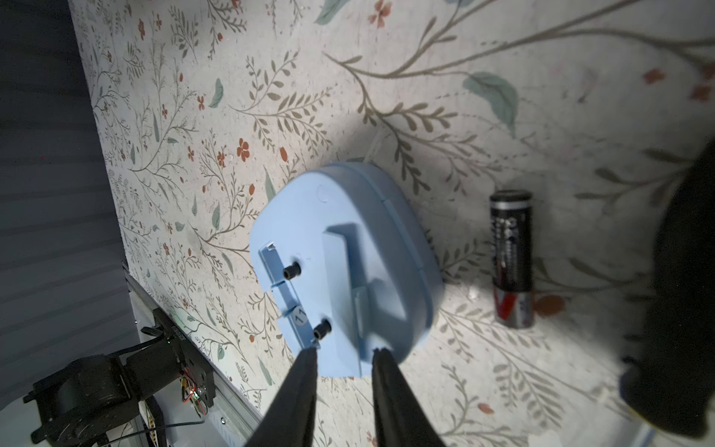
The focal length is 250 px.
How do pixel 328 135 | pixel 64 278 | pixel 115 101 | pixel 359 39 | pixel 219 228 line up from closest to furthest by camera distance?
pixel 359 39
pixel 328 135
pixel 219 228
pixel 115 101
pixel 64 278

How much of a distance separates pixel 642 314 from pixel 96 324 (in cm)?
84.8

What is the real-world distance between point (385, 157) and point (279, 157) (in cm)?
8.3

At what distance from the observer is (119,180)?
1.411 feet

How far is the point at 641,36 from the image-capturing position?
0.07 meters

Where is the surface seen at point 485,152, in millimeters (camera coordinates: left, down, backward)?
(-55, -25, -100)

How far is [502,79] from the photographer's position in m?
0.09

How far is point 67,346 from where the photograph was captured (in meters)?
0.54

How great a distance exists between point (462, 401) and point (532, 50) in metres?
0.15

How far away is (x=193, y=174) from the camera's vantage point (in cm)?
25.6

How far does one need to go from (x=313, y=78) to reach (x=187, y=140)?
0.574 feet

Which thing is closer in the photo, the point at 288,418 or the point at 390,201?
the point at 288,418

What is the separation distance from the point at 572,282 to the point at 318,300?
10.1 cm

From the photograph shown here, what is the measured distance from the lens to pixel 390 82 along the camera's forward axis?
11.7 cm

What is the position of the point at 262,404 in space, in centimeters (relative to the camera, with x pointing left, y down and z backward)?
(9.1, 18.7, -27.1)

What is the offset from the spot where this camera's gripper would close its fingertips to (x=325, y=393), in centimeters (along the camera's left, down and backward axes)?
(1.8, 7.9, -10.4)

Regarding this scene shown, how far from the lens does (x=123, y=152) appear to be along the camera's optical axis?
38.4 cm

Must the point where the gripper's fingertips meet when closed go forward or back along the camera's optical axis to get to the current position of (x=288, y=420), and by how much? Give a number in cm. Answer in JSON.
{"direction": "back", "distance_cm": 3.3}

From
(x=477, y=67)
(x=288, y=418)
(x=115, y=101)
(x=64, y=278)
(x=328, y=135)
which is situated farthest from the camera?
(x=64, y=278)

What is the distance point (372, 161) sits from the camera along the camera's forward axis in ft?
0.43

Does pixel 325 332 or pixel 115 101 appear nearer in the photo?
pixel 325 332

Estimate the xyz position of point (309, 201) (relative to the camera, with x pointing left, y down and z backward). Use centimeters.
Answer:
(1.6, -0.7, -10.9)

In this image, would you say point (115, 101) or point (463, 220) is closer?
point (463, 220)

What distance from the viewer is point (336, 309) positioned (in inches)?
4.27

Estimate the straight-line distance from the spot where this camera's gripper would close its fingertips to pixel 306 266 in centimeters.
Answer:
4.3

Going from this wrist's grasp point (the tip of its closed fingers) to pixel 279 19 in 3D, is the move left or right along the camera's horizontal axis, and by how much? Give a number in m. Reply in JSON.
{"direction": "left", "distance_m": 0.040}

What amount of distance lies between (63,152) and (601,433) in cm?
74.2
